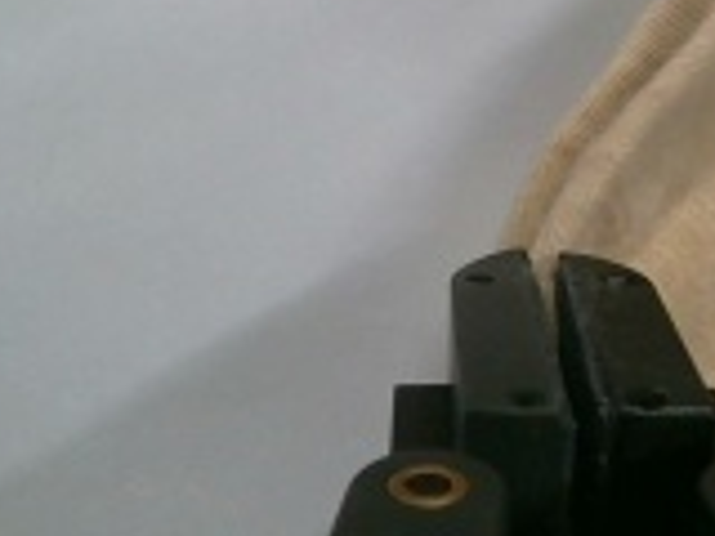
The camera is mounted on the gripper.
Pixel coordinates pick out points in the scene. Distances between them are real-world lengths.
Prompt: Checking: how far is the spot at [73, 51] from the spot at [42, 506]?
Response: 0.06 m

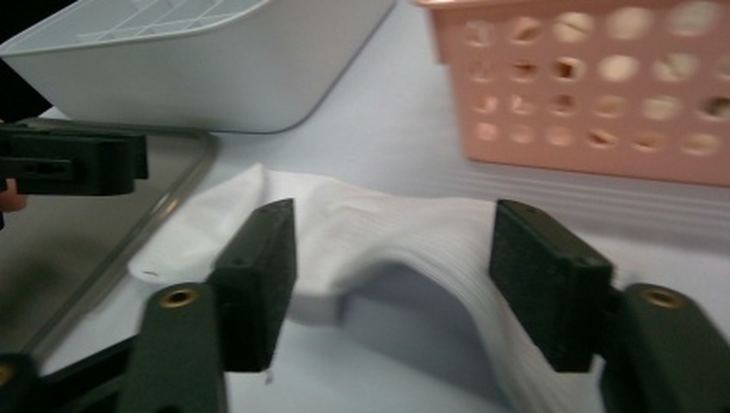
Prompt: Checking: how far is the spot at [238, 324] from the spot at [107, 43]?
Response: 0.25 m

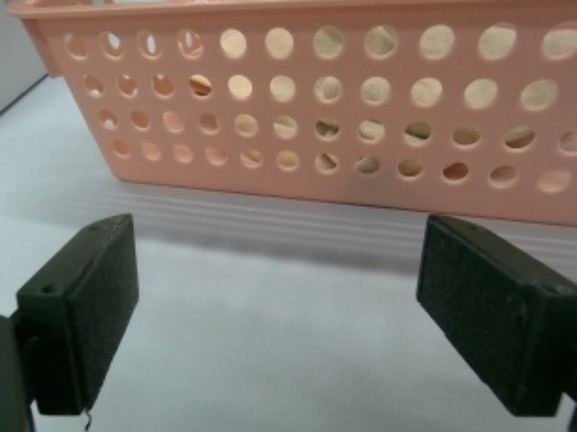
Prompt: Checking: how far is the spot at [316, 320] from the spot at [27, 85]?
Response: 0.26 m

